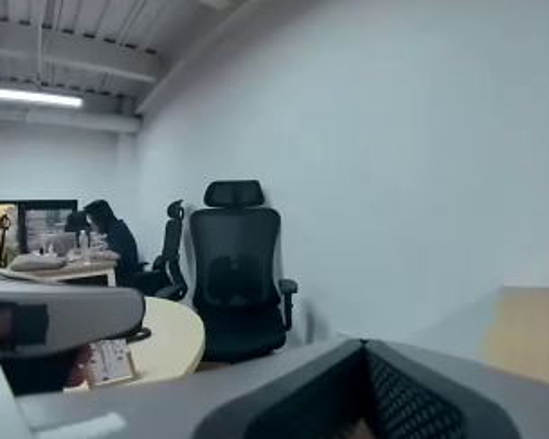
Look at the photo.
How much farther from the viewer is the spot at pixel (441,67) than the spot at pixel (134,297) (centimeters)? 65.9
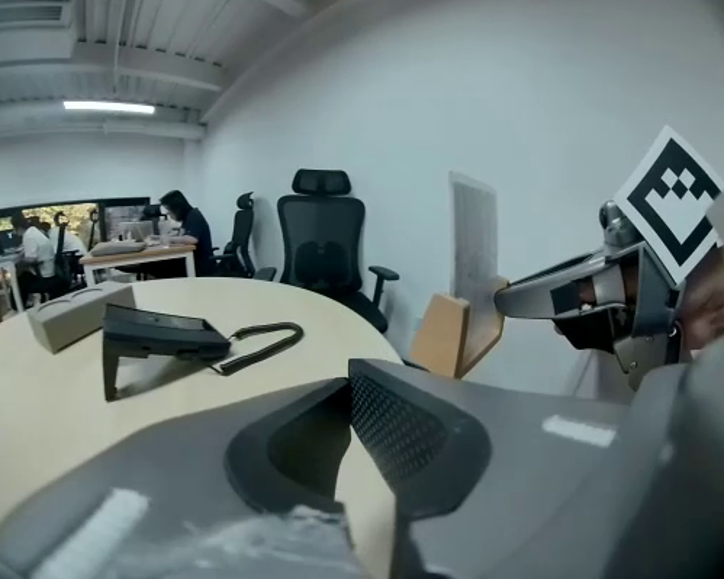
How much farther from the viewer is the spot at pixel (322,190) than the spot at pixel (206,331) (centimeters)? 85.3
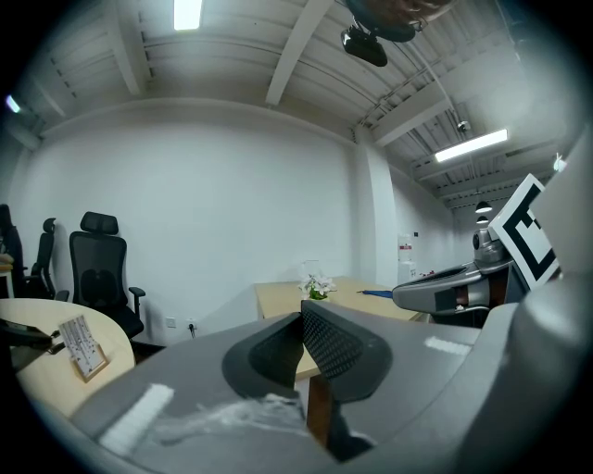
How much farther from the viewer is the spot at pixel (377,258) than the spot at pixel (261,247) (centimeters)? 26.5
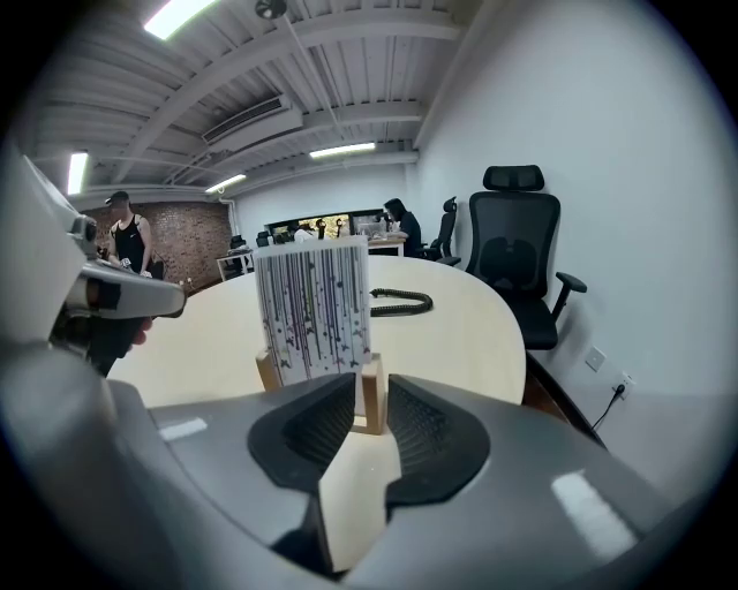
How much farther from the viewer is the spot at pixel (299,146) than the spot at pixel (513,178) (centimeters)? 227.1
